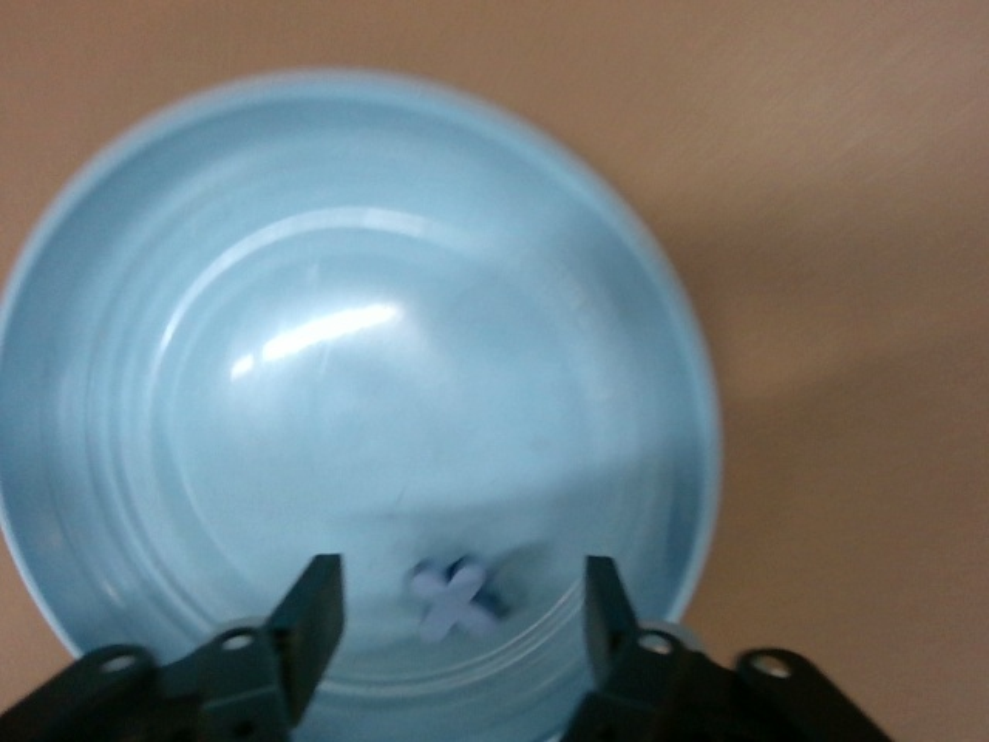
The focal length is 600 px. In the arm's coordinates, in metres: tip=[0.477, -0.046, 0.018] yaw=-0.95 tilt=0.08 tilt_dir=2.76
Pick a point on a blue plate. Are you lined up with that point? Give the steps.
Blue plate: pixel (334, 313)
Where the gripper would land: (468, 578)
Error right in the picture ≈ -0.038 m
Error up in the picture ≈ 0.081 m
Picture right, in the arm's axes = (cos(yaw), sin(yaw)) = (cos(-0.95), sin(-0.95)) = (0.582, -0.813)
Picture up, in the arm's axes = (-sin(yaw), cos(yaw)) = (0.813, 0.582)
Move = error right · picture right + error up · picture up = -0.038 · (0.582, -0.813) + 0.081 · (0.813, 0.582) = (0.044, 0.078) m
Goal = tip + move = (0.477, -0.046) + (0.044, 0.078) = (0.521, 0.032) m
Length of the move = √(0.044² + 0.078²) = 0.090 m
Lined up (within 0.02 m)? 0.090 ≥ 0.02, so no
